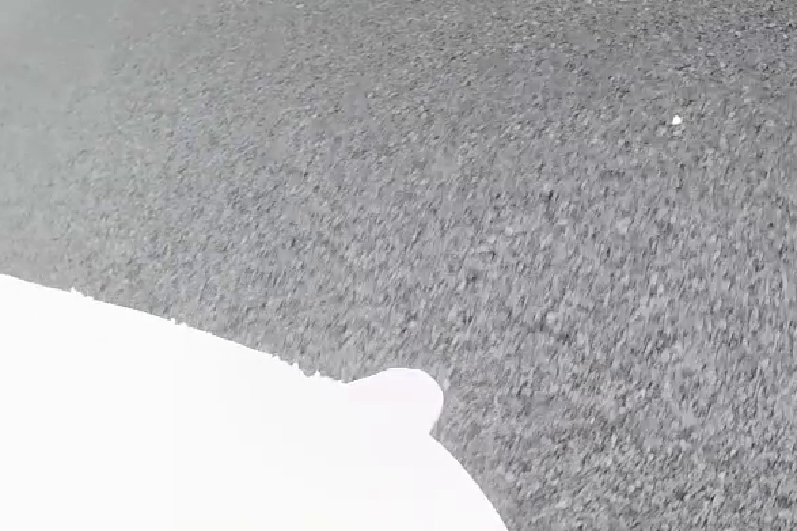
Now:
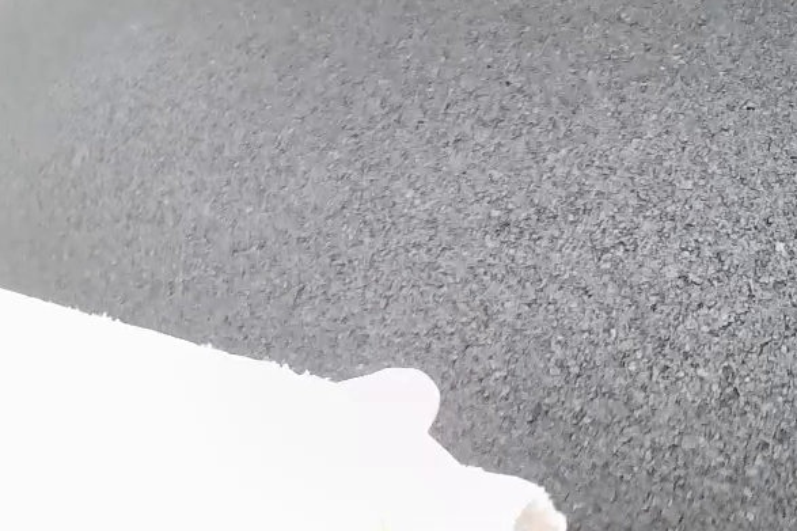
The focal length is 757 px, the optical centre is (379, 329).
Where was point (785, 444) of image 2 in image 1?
out of view
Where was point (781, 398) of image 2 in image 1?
out of view
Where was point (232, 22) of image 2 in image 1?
[80, 225]
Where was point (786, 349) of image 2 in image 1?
out of view
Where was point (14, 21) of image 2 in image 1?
out of view
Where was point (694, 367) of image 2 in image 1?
out of view
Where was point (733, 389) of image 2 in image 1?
out of view
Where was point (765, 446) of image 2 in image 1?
out of view
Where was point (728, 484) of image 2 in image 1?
out of view
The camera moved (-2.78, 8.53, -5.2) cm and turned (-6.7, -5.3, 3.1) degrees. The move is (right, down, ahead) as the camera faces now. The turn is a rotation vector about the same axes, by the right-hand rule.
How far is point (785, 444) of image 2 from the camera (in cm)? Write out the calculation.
In image 1: out of view, so can't triangulate
Estimated depth ~ 16.5 cm
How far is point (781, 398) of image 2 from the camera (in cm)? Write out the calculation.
In image 1: out of view, so can't triangulate
Estimated depth ~ 16.9 cm
